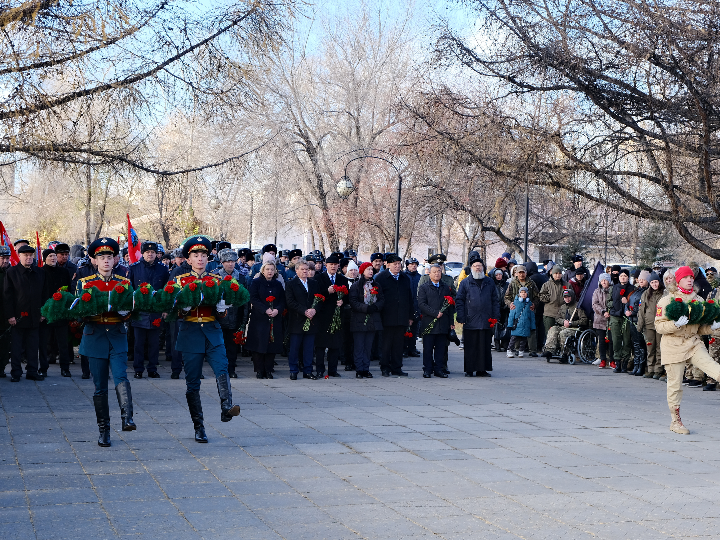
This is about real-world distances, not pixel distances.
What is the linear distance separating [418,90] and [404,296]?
4225 mm

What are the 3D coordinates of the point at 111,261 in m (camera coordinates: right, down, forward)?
(-2.46, -0.08, 8.41)

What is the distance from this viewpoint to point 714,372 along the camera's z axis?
358 inches

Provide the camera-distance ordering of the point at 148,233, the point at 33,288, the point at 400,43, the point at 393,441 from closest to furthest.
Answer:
1. the point at 393,441
2. the point at 33,288
3. the point at 400,43
4. the point at 148,233

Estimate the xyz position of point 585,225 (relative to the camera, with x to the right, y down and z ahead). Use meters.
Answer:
(4.77, -0.94, 17.74)

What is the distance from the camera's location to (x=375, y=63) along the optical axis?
121 feet

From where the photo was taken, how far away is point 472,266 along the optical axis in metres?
14.1

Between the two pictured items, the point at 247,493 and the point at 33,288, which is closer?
the point at 247,493

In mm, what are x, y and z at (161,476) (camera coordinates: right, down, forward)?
(-1561, 1627, 6667)

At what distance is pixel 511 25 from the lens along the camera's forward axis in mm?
13217

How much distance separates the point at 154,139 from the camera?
9892 mm

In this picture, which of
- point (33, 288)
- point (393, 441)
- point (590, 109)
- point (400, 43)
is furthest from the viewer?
point (400, 43)

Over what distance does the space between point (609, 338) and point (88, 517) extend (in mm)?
12472

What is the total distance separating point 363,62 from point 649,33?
1006 inches

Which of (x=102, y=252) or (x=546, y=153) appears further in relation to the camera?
(x=546, y=153)

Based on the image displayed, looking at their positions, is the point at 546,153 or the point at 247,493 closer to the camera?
the point at 247,493

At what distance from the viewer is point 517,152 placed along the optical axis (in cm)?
1413

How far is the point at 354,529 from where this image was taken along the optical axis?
17.9ft

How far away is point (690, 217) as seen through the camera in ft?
48.6

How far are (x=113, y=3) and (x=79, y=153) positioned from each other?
248 centimetres

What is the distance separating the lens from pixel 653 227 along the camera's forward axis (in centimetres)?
3402

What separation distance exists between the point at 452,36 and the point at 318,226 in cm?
2548

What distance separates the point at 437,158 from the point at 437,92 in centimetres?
121
